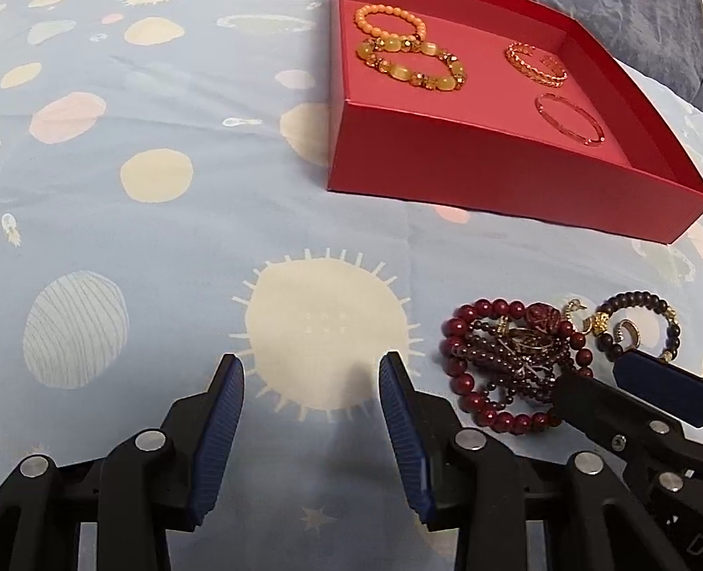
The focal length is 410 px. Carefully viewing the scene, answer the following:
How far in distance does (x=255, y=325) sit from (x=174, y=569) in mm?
89

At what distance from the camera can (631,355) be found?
14.6cm

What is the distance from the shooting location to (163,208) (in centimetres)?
15.5

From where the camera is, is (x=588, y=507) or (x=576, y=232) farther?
(x=576, y=232)

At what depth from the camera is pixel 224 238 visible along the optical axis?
15.5 centimetres

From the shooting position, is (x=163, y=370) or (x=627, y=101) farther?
(x=627, y=101)

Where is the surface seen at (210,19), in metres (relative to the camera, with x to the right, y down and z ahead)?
(-0.100, -0.197, 0.242)

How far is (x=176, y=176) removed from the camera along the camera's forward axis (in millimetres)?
165

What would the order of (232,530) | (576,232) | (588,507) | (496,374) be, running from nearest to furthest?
(588,507)
(232,530)
(496,374)
(576,232)

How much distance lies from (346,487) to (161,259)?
0.350 feet

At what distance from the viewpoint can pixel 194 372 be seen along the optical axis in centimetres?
12.7

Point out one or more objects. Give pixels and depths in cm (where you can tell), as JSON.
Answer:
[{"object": "red tray", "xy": [494, 178], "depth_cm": 16.8}, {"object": "dark bead bracelet", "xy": [640, 320]}]

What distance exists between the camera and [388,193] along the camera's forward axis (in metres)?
0.177

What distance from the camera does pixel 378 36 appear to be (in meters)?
0.258

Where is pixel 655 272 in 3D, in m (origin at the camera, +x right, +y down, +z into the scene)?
(0.190, -0.004, 0.202)

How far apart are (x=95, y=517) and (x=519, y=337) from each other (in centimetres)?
15.3

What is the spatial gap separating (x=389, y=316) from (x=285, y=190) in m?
0.071

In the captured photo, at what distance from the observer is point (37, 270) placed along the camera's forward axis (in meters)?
0.129
